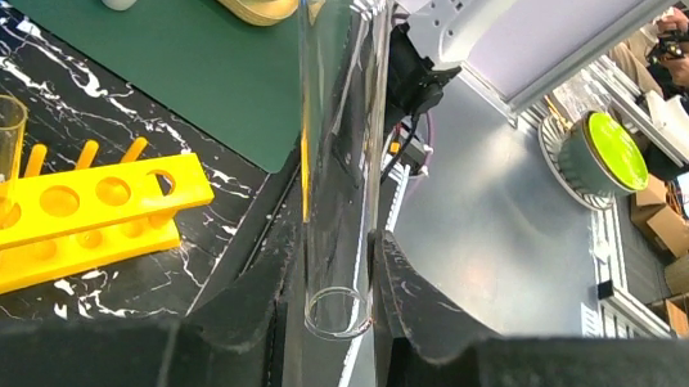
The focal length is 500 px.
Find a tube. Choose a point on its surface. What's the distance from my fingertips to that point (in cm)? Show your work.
Where the fingertips would meet: pixel (342, 239), depth ≈ 14.9 cm
Tube: pixel (345, 8), depth ≈ 9.7 cm
Forward = object depth - fingertip depth = 9.7 - 14.9 = -5.2 cm
Right of the fingertips ≈ 0.1 cm
Down from the fingertips ≈ -5.1 cm
Total distance = sqrt(forward^2 + right^2 + down^2) = sqrt((-5.2)^2 + 0.1^2 + (-5.1)^2) = 7.3 cm
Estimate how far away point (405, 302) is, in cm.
8.9
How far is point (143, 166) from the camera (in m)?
0.343
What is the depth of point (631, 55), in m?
1.417
